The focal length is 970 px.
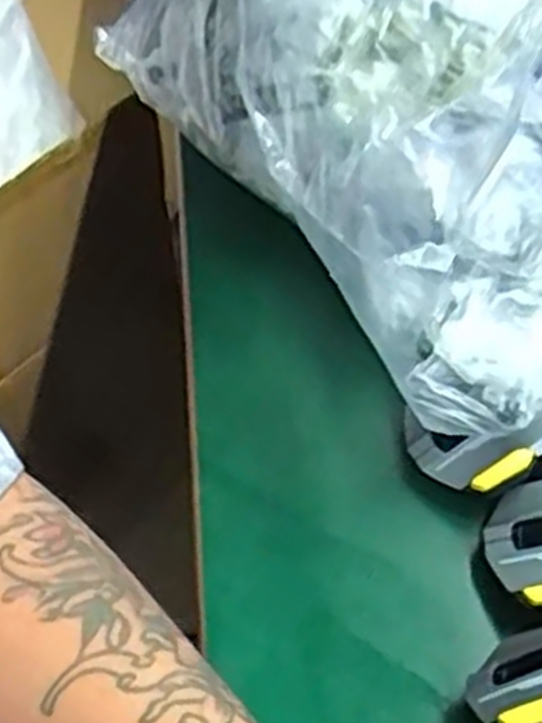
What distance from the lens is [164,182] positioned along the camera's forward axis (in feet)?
2.902

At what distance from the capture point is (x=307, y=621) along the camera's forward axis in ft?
1.293

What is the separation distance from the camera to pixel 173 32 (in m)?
0.529

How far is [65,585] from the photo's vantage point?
0.339 meters

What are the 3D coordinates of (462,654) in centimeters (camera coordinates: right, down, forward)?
(7.9, 12.1, 39.0)

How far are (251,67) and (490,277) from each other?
14.2cm

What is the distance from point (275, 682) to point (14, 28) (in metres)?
0.706

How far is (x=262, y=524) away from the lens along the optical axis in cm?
43.2

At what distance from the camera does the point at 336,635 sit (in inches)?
15.37

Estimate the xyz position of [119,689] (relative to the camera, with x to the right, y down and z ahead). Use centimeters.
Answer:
(-5.2, 11.3, 32.2)

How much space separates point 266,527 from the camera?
0.431 meters

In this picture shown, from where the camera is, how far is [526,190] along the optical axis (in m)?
0.444

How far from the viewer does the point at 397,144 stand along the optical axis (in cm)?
42.7

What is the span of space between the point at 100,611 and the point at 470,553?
169 millimetres

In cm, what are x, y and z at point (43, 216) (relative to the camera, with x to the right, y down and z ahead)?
(-18.8, -11.6, 82.3)
